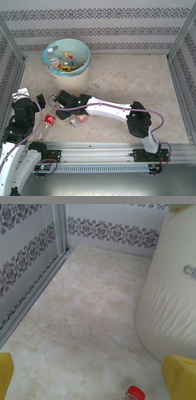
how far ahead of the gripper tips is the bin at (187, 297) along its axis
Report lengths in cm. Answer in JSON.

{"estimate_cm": 12.9}

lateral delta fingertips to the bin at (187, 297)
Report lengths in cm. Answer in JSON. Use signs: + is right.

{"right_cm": 13.5}

